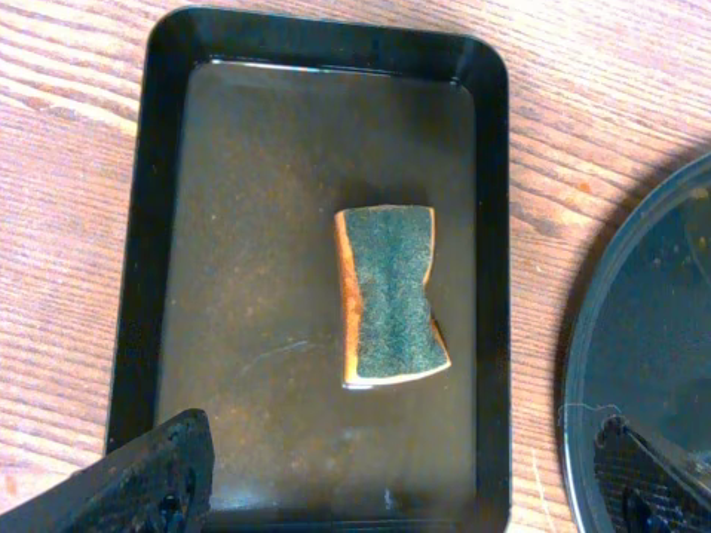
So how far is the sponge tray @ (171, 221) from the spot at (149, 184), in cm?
Around 2.8 cm
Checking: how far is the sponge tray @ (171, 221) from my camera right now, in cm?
Around 27.5 cm
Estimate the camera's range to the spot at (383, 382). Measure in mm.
Around 248 mm
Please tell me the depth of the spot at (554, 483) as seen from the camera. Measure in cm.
Around 26.7 cm
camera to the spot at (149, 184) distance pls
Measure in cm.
Around 25.2 cm
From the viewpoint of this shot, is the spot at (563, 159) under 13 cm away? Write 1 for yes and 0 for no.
0
